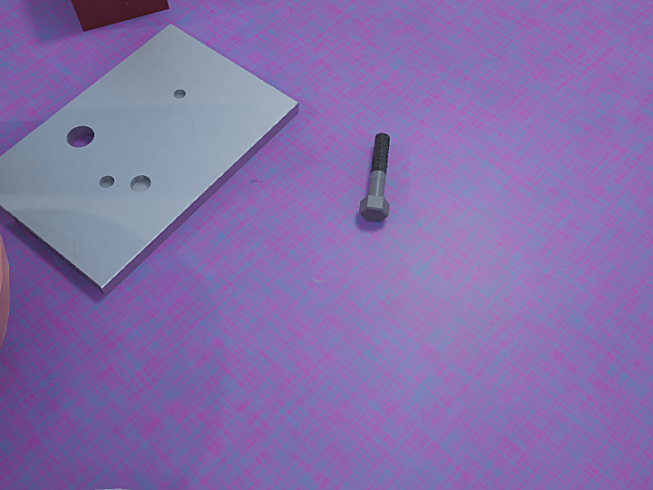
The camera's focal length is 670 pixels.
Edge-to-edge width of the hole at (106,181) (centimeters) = 0.7
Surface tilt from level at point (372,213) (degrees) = 89
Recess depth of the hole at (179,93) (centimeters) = 0.3
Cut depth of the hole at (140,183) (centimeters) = 0.4
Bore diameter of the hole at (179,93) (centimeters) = 0.7
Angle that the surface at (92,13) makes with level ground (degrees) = 90
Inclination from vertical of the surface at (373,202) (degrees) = 88
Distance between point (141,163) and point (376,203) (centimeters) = 11.9
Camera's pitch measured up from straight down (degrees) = 29
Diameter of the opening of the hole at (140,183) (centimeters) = 1.0
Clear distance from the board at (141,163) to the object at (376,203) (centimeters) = 4.5
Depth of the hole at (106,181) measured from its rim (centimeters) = 0.4
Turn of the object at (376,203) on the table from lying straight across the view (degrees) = 82
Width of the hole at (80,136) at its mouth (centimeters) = 1.4
